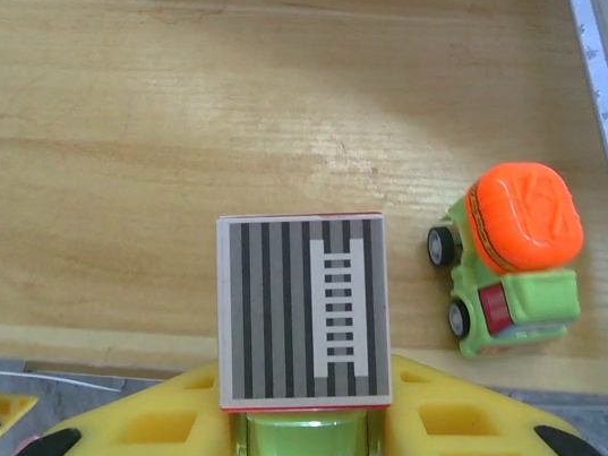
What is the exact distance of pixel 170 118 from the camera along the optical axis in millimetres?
163

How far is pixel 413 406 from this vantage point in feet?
0.232

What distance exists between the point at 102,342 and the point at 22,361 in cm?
2.8

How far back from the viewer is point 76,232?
0.146 meters

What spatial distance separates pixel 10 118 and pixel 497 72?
189mm

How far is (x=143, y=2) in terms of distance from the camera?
18.3 centimetres

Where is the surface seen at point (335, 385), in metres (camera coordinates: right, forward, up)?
(0.005, 0.067, -0.024)

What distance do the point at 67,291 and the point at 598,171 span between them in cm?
18.8

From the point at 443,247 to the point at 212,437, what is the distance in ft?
0.312

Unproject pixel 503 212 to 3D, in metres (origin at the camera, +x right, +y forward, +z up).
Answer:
(0.052, 0.115, 0.004)

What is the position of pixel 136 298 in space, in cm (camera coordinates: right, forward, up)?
(-5.3, 13.9, -2.2)

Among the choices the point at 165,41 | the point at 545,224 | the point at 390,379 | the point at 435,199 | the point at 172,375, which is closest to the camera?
the point at 390,379

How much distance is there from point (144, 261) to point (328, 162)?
0.234 feet

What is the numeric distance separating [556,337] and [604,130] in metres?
0.088

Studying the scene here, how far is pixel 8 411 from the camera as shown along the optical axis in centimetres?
29.8

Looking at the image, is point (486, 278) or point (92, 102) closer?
point (486, 278)

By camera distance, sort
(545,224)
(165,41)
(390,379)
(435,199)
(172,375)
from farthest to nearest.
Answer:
(165,41) → (435,199) → (172,375) → (545,224) → (390,379)

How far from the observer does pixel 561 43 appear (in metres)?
0.182

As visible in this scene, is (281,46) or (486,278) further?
(281,46)

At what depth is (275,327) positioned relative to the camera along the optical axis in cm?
6.8

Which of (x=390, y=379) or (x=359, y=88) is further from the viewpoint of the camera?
(x=359, y=88)

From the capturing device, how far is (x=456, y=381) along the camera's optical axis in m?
0.078

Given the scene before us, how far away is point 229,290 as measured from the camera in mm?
68
